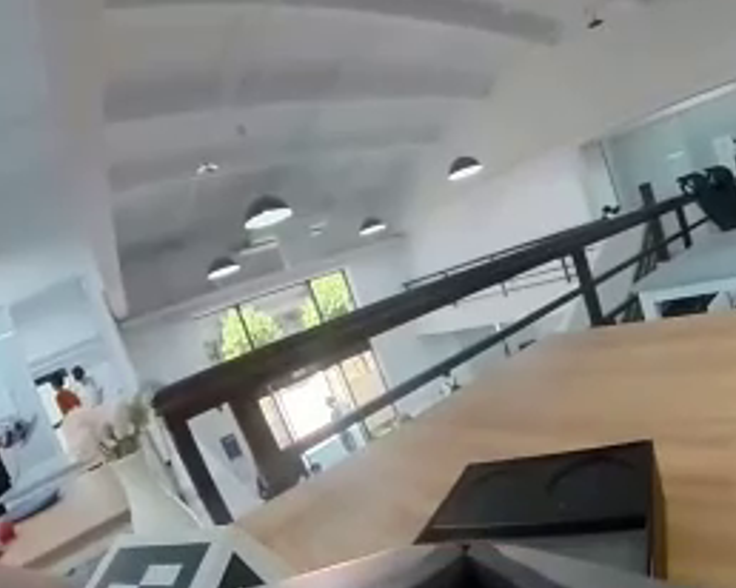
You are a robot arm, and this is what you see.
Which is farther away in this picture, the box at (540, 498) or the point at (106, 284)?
The point at (106, 284).

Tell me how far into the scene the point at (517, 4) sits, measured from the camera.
434cm.

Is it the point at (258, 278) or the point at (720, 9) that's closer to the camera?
The point at (720, 9).

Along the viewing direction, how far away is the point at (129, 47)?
340cm.

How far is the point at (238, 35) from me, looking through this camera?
381cm.

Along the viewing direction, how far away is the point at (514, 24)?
468cm.

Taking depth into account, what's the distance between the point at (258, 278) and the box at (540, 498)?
738cm.

